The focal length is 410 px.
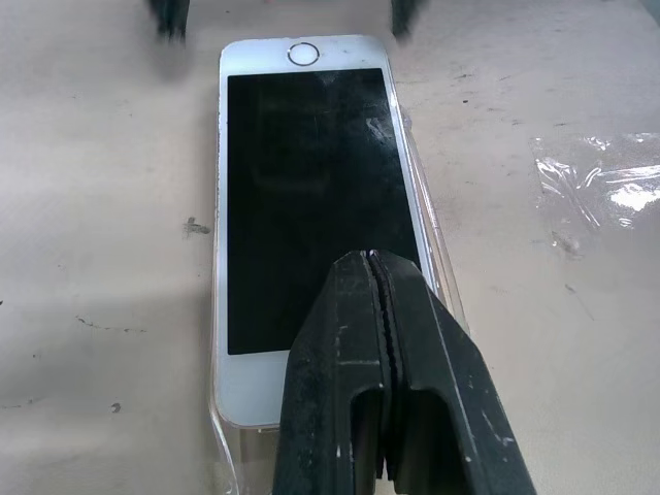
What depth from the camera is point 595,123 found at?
0.143 m

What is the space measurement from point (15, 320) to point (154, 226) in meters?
0.043

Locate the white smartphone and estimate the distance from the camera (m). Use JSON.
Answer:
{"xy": [304, 216], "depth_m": 0.110}

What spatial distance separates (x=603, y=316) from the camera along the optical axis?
113 mm

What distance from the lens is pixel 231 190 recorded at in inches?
4.39

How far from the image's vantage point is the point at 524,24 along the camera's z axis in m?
0.162

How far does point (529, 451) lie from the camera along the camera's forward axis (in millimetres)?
98

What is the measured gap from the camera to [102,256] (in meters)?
0.116

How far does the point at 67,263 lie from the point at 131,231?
1.9 centimetres

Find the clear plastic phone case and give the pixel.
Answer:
(439, 274)

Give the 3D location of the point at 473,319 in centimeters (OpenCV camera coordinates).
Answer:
(3.9, 1.9, 11.2)

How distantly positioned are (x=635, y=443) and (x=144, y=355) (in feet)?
0.409

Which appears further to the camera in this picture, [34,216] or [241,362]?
[34,216]

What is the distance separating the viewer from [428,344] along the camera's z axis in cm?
6.3

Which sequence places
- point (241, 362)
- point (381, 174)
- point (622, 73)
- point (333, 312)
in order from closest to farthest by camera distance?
1. point (333, 312)
2. point (241, 362)
3. point (381, 174)
4. point (622, 73)

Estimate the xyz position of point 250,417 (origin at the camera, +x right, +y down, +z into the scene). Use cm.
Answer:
(-1.8, 3.7, 8.9)

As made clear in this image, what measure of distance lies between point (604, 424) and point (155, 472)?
0.110 m

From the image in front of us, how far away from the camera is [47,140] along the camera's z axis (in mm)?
128

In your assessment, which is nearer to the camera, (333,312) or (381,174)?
(333,312)
